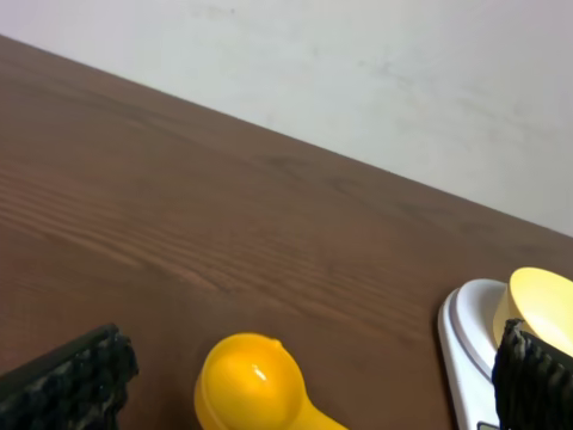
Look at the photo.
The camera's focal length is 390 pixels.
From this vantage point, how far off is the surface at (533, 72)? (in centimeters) Its depth is about 51.0 cm.
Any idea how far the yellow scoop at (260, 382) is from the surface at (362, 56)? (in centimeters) That's roughly 45.0 cm.
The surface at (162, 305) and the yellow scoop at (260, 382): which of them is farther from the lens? The farther one is the surface at (162, 305).
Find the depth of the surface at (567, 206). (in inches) Depth: 23.8 in.
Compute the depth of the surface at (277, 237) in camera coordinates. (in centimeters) Approximately 39.5 cm.
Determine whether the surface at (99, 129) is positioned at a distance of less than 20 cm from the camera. Nope
